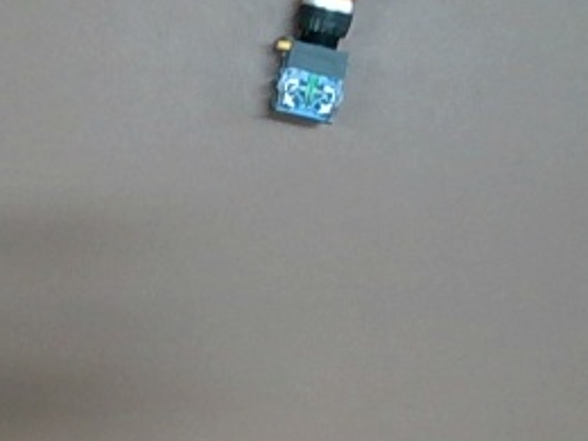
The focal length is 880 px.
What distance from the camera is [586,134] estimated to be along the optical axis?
0.55 metres

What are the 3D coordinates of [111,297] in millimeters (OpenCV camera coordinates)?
(-109, 46, 514)

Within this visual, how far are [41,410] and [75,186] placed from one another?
0.458ft

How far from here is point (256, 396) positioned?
1.758ft

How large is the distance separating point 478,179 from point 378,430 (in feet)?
0.54

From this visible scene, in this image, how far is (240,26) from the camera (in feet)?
1.66

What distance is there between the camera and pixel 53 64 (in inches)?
19.37

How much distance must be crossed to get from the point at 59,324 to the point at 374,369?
0.20m

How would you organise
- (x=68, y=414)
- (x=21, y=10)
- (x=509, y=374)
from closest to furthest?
(x=21, y=10) → (x=68, y=414) → (x=509, y=374)

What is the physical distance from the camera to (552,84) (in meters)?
0.54

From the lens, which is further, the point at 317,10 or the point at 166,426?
the point at 166,426

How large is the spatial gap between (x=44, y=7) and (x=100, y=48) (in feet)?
0.12

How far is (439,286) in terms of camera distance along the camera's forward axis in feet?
1.79

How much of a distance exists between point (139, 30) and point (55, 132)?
0.07 metres

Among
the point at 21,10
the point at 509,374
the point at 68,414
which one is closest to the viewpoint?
the point at 21,10

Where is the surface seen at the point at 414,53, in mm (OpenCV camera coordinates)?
(67, -94, 524)

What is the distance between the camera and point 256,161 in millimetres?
518

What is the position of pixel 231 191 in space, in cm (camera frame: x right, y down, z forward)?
(-3.7, -1.7, 51.7)

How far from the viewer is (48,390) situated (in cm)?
51.5

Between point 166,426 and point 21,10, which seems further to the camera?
point 166,426

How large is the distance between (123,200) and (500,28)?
237mm

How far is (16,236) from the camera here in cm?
50.0
